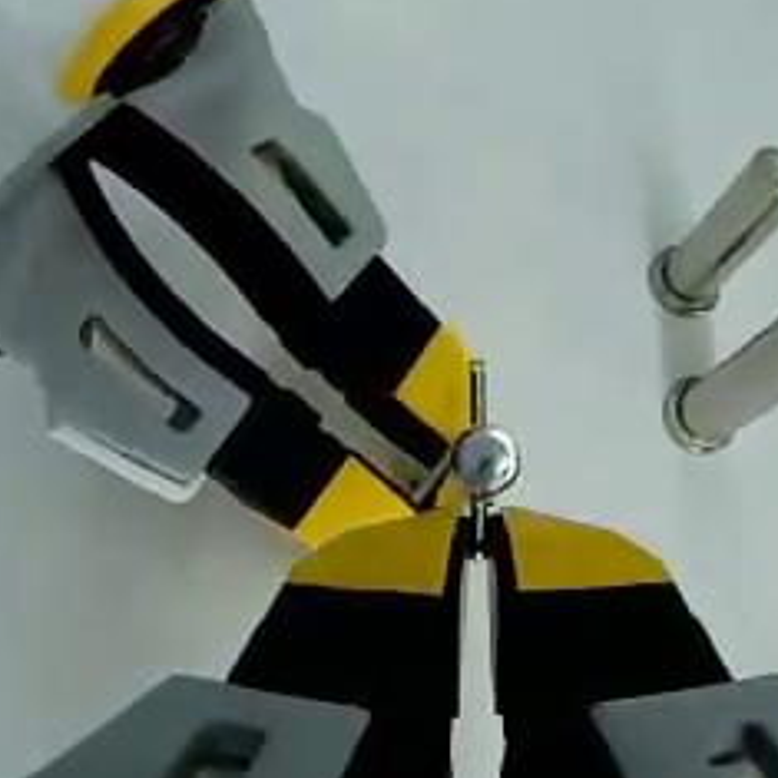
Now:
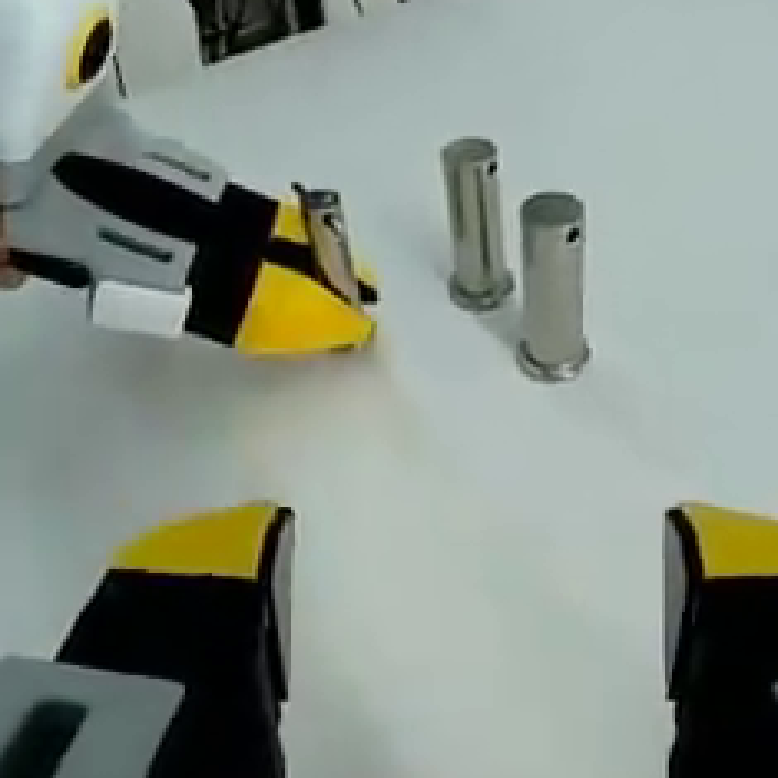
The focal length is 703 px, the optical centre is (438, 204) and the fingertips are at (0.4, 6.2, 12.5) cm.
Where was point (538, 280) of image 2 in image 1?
[753, 365]
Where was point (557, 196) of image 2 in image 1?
out of view
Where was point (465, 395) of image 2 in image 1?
[596, 399]
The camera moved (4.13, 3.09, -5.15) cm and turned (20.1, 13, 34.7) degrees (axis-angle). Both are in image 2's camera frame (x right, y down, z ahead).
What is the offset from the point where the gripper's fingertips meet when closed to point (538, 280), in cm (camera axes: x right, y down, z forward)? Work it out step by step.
Same point in image 1: (753, 365)
Lens distortion: too large to triangulate
Depth by eye ≈ 21.5 cm
Right of the camera = (x − centre x) × depth ÷ focal length = (538 − 438) × 21.5 ÷ 703 = 3.1 cm
Down from the camera = (y − centre y) × depth ÷ focal length = (280 − 204) × 21.5 ÷ 703 = 2.3 cm
From the fingertips = (right, down, depth) − fingertips = (3.1, 2.3, 21.5) − (0.4, 6.2, 12.5) = (2.7, -3.9, 9.0) cm
Is that point where the fingertips would close? no
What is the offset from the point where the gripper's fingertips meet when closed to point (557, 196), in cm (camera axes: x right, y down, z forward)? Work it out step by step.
Same point in image 1: out of view, so can't triangulate
Depth by eye ≈ 21.1 cm
Right of the camera = (x − centre x) × depth ÷ focal length = (557 − 438) × 21.1 ÷ 703 = 3.6 cm
Down from the camera = (y − centre y) × depth ÷ focal length = (196 − 204) × 21.1 ÷ 703 = -0.2 cm
From the fingertips = (right, down, depth) − fingertips = (3.6, -0.2, 21.1) − (0.4, 6.2, 12.5) = (3.2, -6.4, 8.6) cm
Is that point where the fingertips would close? no
